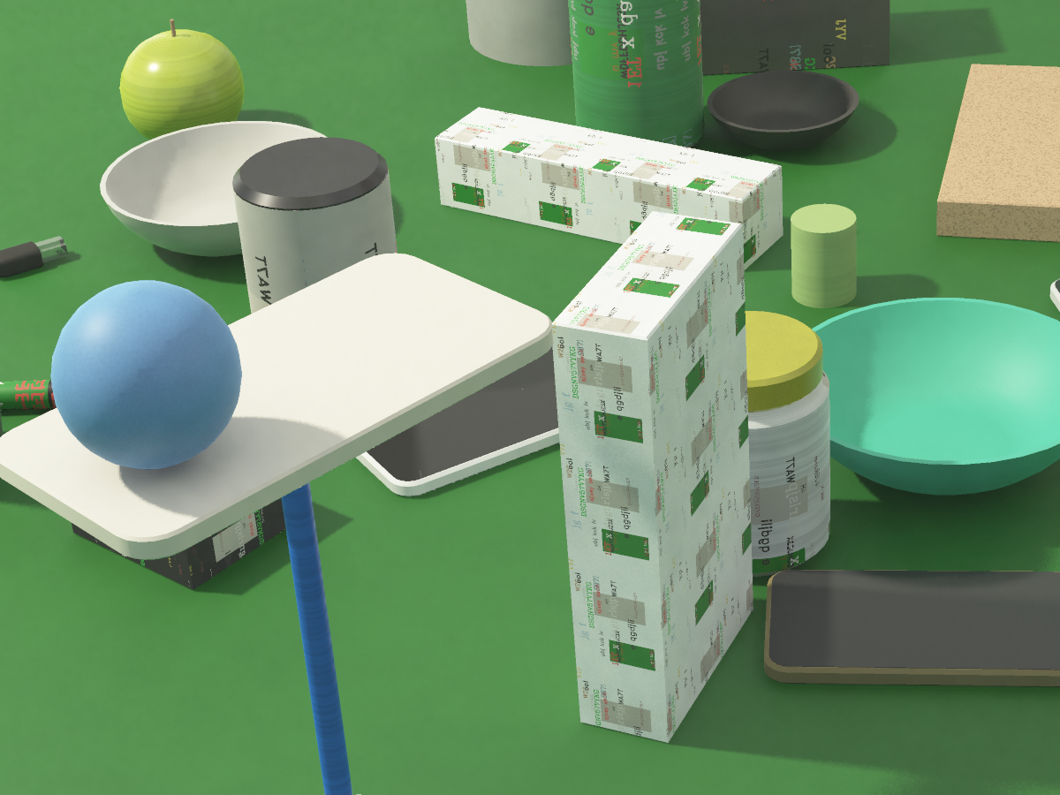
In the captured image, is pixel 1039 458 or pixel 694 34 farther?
pixel 694 34

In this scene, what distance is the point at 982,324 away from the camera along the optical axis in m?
1.120

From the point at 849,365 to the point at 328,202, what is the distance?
0.253m

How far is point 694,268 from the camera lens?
872 mm

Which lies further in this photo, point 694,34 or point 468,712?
point 694,34

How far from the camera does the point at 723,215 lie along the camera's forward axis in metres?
1.237

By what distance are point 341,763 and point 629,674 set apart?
0.125 meters

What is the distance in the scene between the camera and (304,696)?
3.158ft

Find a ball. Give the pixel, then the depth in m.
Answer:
(146, 374), 0.694 m

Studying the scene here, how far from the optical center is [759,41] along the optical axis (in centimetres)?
145.8

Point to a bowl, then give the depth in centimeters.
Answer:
(942, 393), 111.7 centimeters

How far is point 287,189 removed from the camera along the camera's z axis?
3.657 ft

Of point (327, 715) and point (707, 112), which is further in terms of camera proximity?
point (707, 112)

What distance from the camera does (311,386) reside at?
767mm

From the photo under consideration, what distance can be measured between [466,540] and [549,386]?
0.121m

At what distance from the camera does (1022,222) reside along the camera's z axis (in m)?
1.250

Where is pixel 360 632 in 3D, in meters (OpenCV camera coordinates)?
(-0.070, 0.098, 0.998)

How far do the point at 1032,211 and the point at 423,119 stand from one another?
1.269 feet

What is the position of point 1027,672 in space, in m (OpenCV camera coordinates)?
(0.193, 0.107, 0.931)
